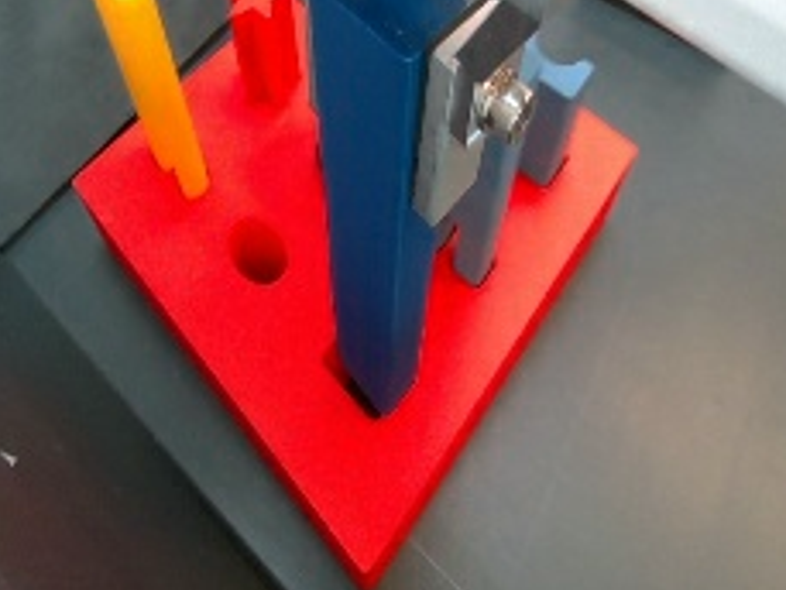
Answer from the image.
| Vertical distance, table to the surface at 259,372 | 4.9 centimetres. |
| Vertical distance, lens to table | 28.2 centimetres. |
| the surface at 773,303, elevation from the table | 0.0 centimetres. |
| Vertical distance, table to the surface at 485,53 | 20.5 centimetres. |
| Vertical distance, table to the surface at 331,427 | 4.9 centimetres. |
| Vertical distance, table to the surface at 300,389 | 4.9 centimetres. |
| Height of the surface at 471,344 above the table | 4.8 centimetres. |
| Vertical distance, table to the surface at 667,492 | 0.0 centimetres. |
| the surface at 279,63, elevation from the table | 7.0 centimetres. |
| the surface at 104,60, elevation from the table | 3.0 centimetres. |
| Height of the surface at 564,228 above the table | 4.9 centimetres. |
